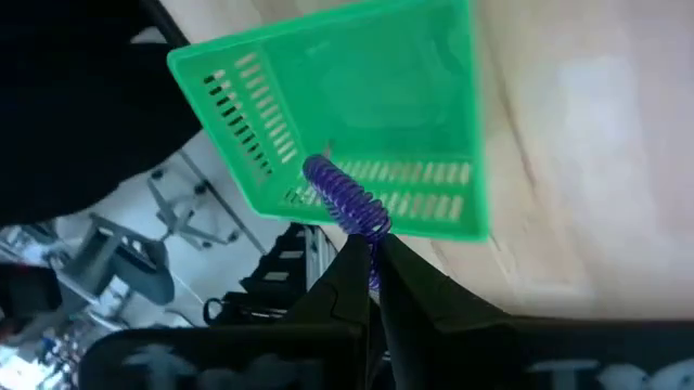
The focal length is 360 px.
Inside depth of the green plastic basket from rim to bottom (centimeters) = 5
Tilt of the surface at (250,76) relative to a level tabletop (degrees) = 80
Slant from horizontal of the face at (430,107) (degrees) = 0
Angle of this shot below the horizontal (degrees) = 41
